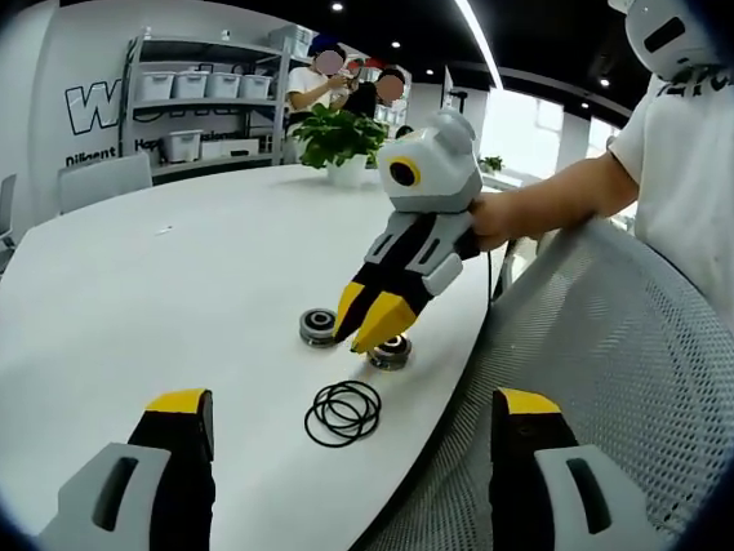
Estimate the camera's range to point (435, 192). I need it in millimeters. Leave out the unit.
Answer: 201
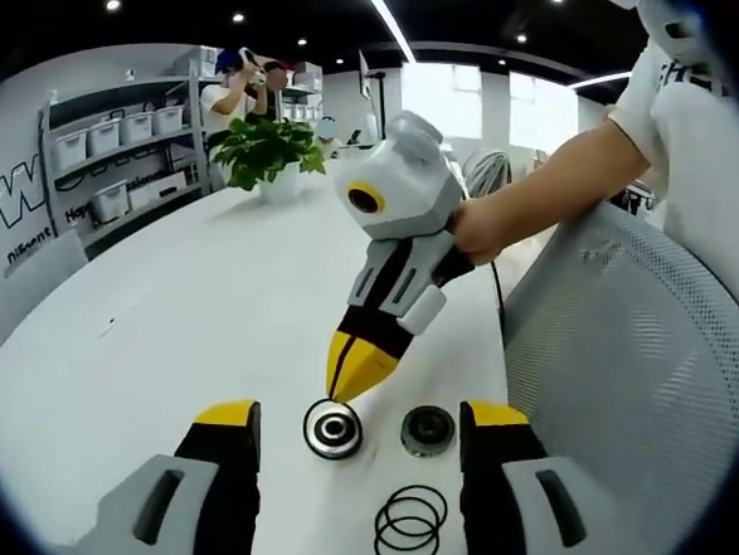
Estimate the camera's range to point (219, 269). I need it in millimeters. Leave out the unit.
Answer: 441
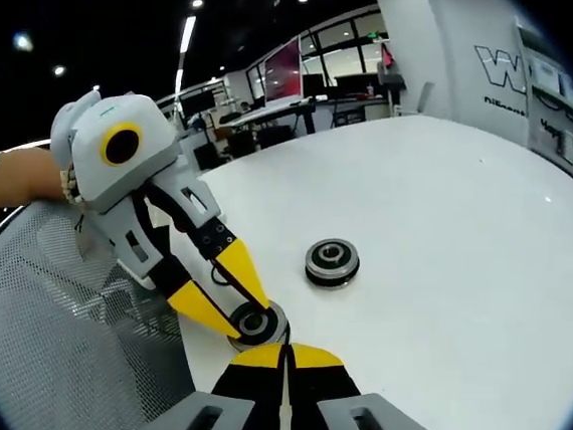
Estimate the camera's range to point (315, 212). I need it in millimeters. Leave out the unit.
Answer: 244
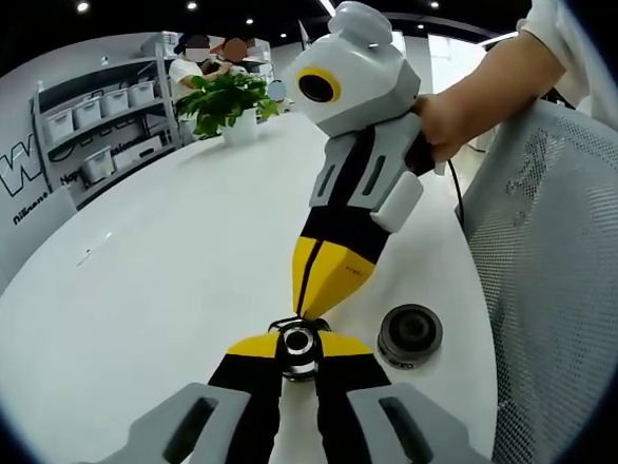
Estimate the camera's range to point (306, 178). I need it in millimeters. Leave out the unit.
Answer: 376
